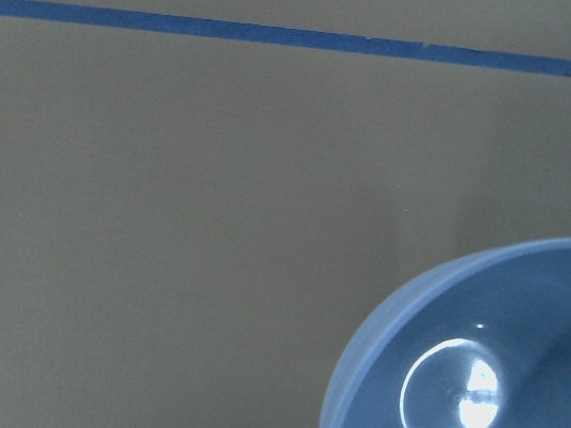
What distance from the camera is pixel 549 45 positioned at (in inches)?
11.35

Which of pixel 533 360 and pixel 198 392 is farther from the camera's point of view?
pixel 198 392

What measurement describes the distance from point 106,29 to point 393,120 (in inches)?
6.68

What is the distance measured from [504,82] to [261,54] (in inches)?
5.58

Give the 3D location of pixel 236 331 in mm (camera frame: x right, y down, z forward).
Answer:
(-28, 68, 286)

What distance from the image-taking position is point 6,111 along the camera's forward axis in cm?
27.4

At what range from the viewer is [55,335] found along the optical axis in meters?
0.283

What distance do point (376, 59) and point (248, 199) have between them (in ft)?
0.357

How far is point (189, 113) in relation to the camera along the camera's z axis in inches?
11.00

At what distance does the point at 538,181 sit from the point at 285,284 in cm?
16.1

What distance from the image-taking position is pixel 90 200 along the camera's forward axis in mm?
279

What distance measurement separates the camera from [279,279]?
286 millimetres

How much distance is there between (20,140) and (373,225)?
0.674 ft

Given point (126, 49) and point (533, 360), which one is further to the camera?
point (126, 49)

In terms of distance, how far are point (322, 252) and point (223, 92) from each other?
4.24 inches

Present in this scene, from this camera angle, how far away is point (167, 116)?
0.915 feet

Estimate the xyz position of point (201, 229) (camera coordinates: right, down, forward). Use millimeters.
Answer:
(-48, 9, 283)

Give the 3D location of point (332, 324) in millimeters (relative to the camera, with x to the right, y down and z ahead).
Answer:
(27, 64, 288)

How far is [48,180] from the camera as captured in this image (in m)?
0.278

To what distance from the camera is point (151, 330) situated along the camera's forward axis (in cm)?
28.5

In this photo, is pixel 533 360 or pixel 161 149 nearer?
pixel 533 360
